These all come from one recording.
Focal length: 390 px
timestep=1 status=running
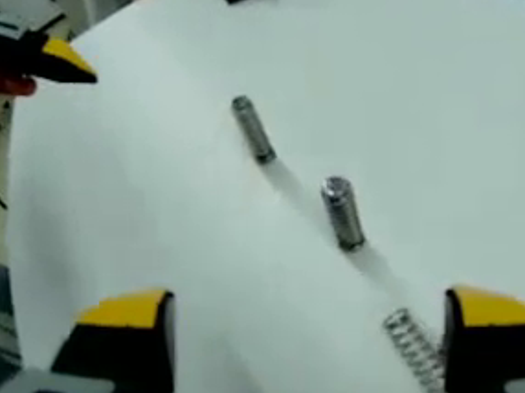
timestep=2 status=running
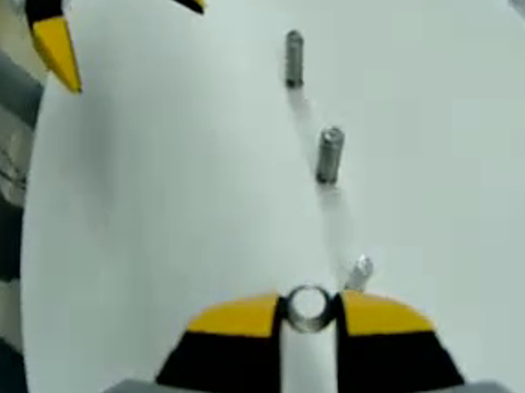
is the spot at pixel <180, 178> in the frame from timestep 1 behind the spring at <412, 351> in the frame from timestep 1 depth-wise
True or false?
True.
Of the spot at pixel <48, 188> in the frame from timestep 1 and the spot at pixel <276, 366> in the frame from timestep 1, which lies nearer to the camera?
Between the spot at pixel <48, 188> in the frame from timestep 1 and the spot at pixel <276, 366> in the frame from timestep 1, the lens is nearest to the spot at pixel <276, 366> in the frame from timestep 1.
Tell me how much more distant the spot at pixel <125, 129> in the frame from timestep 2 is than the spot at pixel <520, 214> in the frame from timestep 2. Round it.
Along the viewing axis, the spot at pixel <125, 129> in the frame from timestep 2 lies beyond the spot at pixel <520, 214> in the frame from timestep 2 by 3 in.
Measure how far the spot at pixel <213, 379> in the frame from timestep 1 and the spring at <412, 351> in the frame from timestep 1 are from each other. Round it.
Between the spot at pixel <213, 379> in the frame from timestep 1 and the spring at <412, 351> in the frame from timestep 1, the distance is 4 in.
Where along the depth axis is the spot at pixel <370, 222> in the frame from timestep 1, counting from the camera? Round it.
The spot at pixel <370, 222> in the frame from timestep 1 appears at a camera distance of 9 in.
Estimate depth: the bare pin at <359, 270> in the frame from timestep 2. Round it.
The z-distance from the camera to the bare pin at <359, 270> in the frame from timestep 2 is 8 in.
